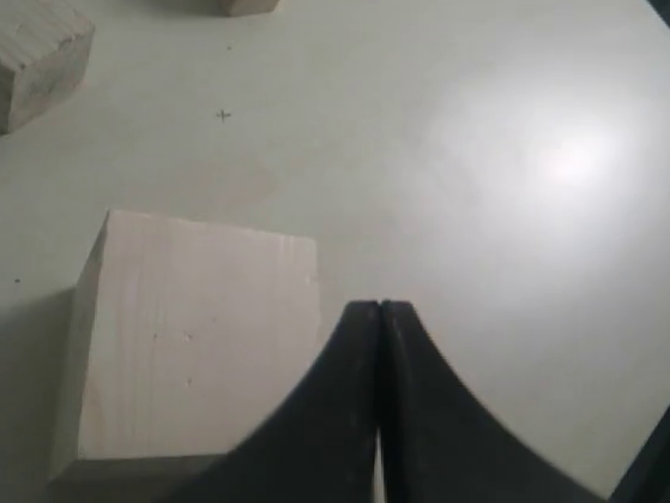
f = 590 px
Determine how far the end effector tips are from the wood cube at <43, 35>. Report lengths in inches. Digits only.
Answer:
9.0
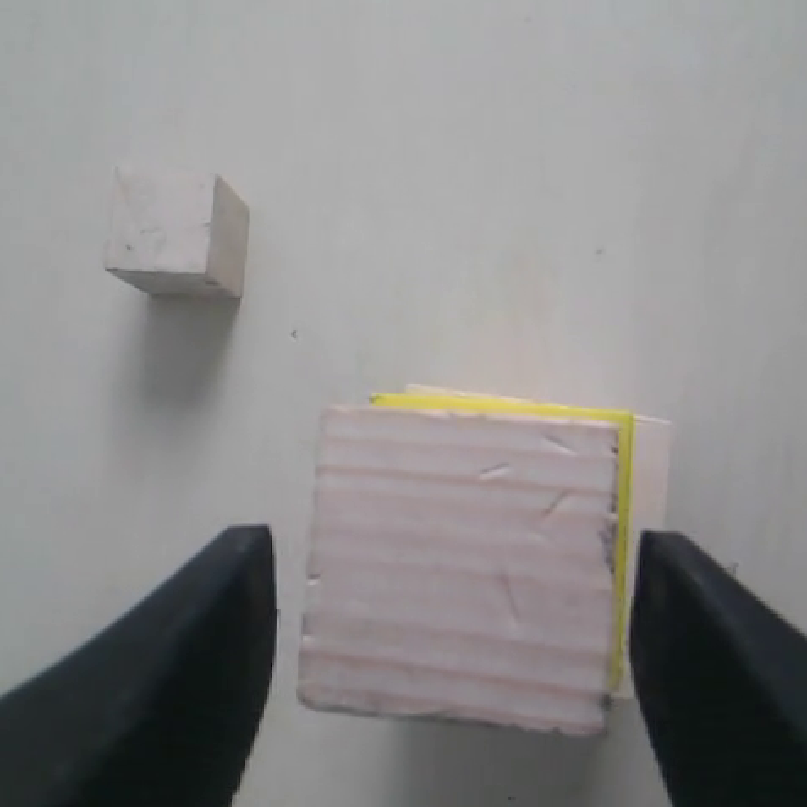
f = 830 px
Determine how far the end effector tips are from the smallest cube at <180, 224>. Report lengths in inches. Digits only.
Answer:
8.9
